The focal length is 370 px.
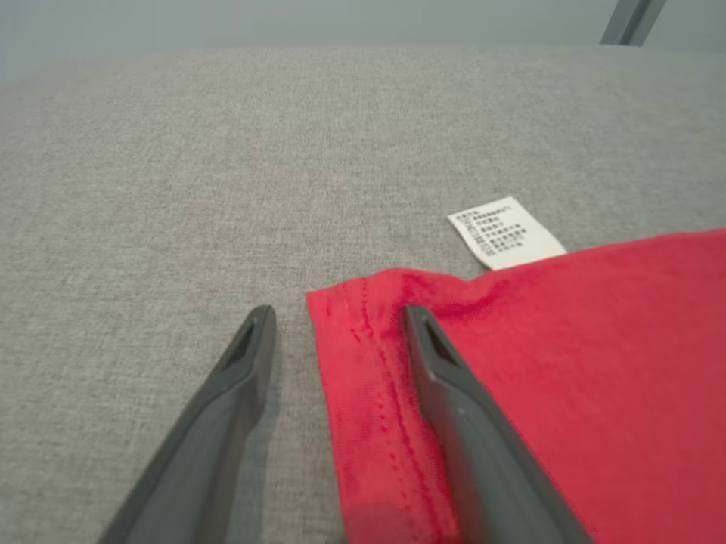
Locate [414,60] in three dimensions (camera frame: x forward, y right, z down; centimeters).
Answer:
(22.7, 3.2, -13.0)

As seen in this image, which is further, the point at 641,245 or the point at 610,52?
the point at 610,52

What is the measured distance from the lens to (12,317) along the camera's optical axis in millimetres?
115

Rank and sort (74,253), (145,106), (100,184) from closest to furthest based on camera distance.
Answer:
(74,253) < (100,184) < (145,106)

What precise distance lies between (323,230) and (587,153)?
4.60 inches

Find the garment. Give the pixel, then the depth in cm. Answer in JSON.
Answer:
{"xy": [660, 363], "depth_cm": 9.7}

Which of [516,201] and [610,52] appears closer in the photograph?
[516,201]

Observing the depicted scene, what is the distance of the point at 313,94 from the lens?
198 millimetres

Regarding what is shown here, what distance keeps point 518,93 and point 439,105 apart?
0.043 meters

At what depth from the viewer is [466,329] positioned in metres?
0.105

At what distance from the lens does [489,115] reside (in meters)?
0.179

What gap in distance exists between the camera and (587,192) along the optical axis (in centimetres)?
14.3

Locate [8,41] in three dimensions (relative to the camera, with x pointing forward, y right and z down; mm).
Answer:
(469, -494, -322)

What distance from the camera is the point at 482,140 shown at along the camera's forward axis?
0.164 m

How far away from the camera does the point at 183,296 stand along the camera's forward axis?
0.387 ft

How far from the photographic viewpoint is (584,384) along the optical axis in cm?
9.4

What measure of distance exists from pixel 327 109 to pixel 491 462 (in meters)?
0.172

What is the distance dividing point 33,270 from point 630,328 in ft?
0.633

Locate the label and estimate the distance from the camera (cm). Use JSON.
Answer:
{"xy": [507, 233], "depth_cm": 13.0}
